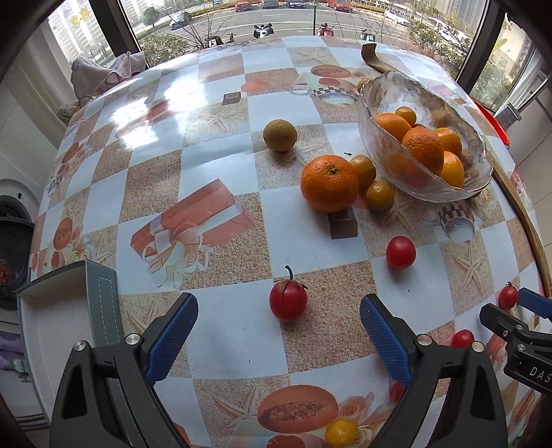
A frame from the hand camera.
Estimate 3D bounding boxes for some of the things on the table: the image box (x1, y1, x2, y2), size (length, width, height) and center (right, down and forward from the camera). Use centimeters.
- red cherry tomato: [269, 265, 307, 321], [2.9, 2.0, 1.8], [0.7, 4.1, 11.9] cm
- red cherry tomato: [386, 236, 416, 269], [2.0, 1.9, 1.7], [8.1, 2.0, 12.3] cm
- brown round fruit: [366, 180, 394, 212], [1.9, 1.7, 2.0], [7.2, -1.8, 13.7] cm
- brown round fruit: [263, 119, 297, 152], [2.5, 2.0, 2.3], [0.3, -6.8, 16.0] cm

